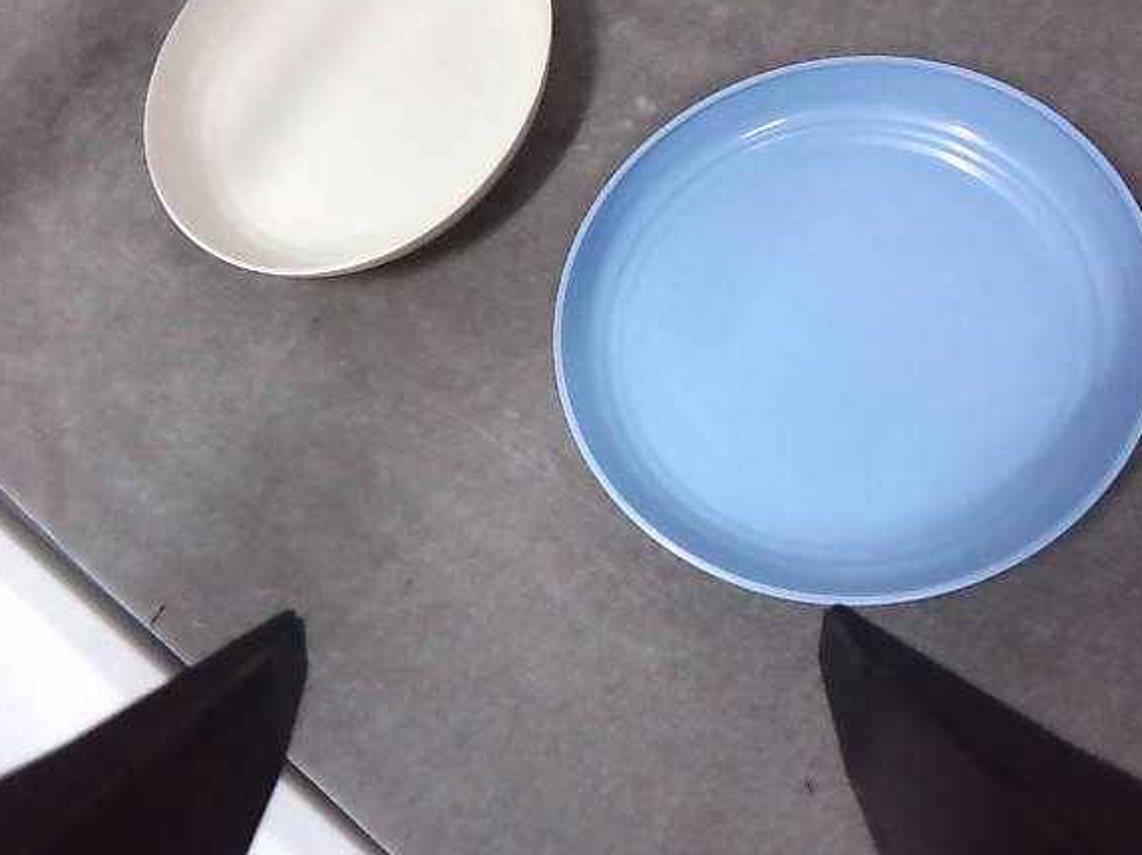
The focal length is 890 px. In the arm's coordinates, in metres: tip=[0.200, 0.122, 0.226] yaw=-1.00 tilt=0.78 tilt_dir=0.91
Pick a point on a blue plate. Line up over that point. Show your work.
Blue plate: at (862, 301)
Where the gripper would land: (748, 709)
Gap right in the picture ≈ 0.050 m
Gap up in the picture ≈ 0.141 m
Picture right, in the arm's axes = (cos(yaw), sin(yaw)) = (cos(-1.00), sin(-1.00)) = (0.540, -0.841)
Picture up, in the arm's axes = (-sin(yaw), cos(yaw)) = (0.841, 0.540)
Move = gap right * picture right + gap up * picture up = 0.050 * (0.540, -0.841) + 0.141 * (0.841, 0.540) = (0.146, 0.034) m
New position = tip + move = (0.200, 0.122) + (0.146, 0.034) = (0.346, 0.156) m
Length of the move = sqrt(0.146^2 + 0.034^2) = 0.150 m
Lined up to begin with (within 0.02 m)? 0.150 >= 0.02, so no
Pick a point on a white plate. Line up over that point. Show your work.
White plate: at (341, 102)
Where the gripper would land: (748, 709)
Gap right in the picture ≈ -0.170 m
Gap up in the picture ≈ 0.272 m
Picture right, in the arm's axes = (cos(yaw), sin(yaw)) = (cos(-1.00), sin(-1.00)) = (0.540, -0.841)
Picture up, in the arm's axes = (-sin(yaw), cos(yaw)) = (0.841, 0.540)
Move = gap right * picture right + gap up * picture up = -0.170 * (0.540, -0.841) + 0.272 * (0.841, 0.540) = (0.137, 0.290) m
New position = tip + move = (0.200, 0.122) + (0.137, 0.290) = (0.337, 0.412) m
Length of the move = sqrt(0.137^2 + 0.290^2) = 0.321 m
Lined up to begin with (within 0.02 m)? 0.321 >= 0.02, so no
